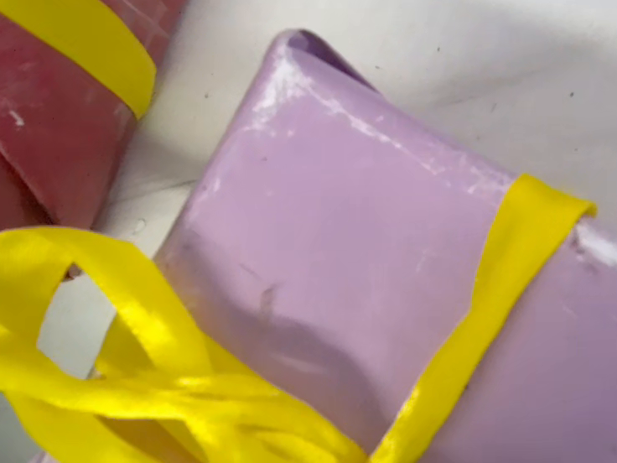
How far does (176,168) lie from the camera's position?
216mm

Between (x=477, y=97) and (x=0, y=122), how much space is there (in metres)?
0.140

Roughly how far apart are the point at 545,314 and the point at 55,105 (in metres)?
0.147

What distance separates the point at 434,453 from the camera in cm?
9.4

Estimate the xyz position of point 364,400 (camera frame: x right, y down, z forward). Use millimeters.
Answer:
(11, 28, 100)

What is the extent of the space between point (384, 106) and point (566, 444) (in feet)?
0.223

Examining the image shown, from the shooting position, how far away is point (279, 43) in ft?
0.408

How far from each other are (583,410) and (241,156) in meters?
0.079

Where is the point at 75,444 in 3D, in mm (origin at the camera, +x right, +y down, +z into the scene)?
(-39, 34, 102)

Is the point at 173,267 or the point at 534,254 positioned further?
the point at 173,267

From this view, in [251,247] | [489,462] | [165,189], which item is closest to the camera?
[489,462]

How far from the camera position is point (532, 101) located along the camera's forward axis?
180 millimetres

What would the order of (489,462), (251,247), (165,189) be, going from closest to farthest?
(489,462), (251,247), (165,189)

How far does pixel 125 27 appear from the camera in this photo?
19.3cm

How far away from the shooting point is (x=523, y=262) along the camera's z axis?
9.5 centimetres

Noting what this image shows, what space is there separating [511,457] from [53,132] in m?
0.151

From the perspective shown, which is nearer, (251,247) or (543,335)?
(543,335)

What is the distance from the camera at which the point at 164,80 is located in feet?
0.741

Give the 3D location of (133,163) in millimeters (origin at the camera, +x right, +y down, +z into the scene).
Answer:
(-62, -23, 222)

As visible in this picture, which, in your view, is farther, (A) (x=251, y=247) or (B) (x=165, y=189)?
(B) (x=165, y=189)

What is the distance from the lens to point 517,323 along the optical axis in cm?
9.4

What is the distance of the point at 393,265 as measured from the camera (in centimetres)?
10.4

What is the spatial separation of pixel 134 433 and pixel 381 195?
59mm
